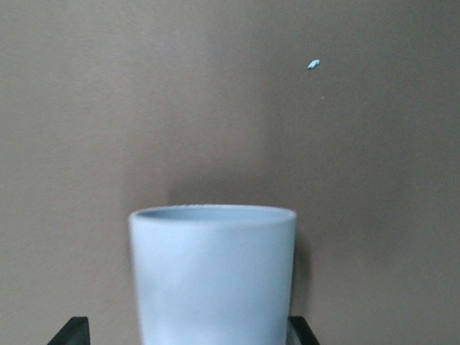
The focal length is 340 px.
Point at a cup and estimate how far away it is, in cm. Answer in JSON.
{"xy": [213, 264], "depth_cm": 12.7}
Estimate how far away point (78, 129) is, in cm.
20.1
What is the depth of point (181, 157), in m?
0.198
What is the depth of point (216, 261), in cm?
12.6
